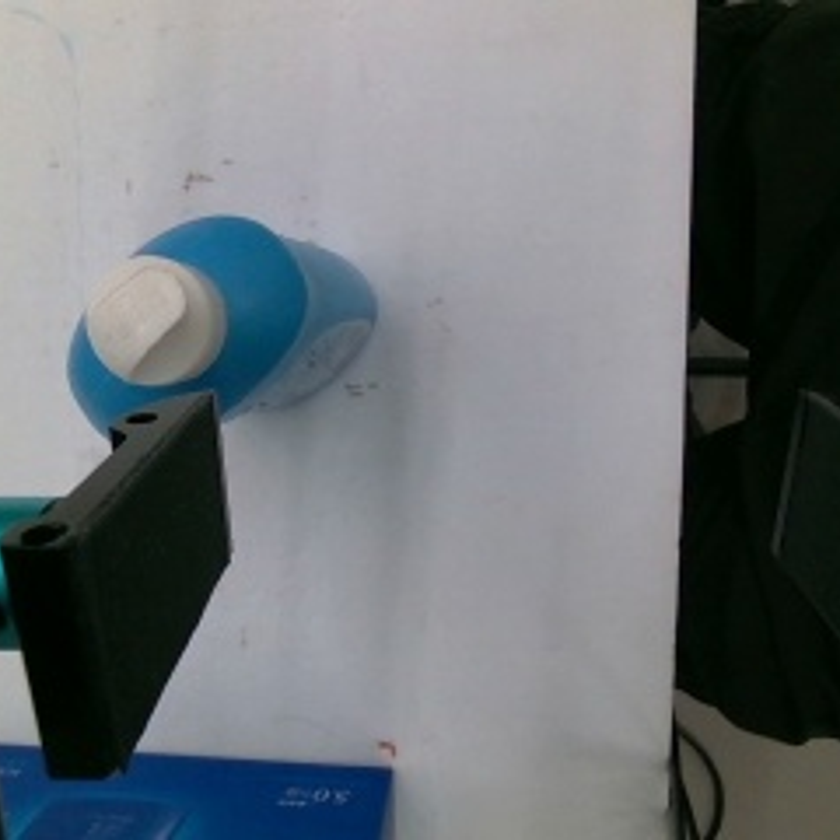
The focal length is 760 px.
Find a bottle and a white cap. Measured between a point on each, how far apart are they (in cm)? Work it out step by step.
Bottle: pixel (229, 313), depth ≈ 20.5 cm
White cap: pixel (155, 309), depth ≈ 18.8 cm
Gap in the image plane ≈ 1.4 cm
Depth gap = 20.5 - 18.8 = 1.7 cm
Straight-line distance = sqrt(gap in the image plane^2 + depth gap^2) = sqrt(1.4^2 + 1.7^2) = 2.2 cm
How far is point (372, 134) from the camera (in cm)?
37.0
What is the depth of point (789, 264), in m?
0.41
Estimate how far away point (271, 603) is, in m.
0.40
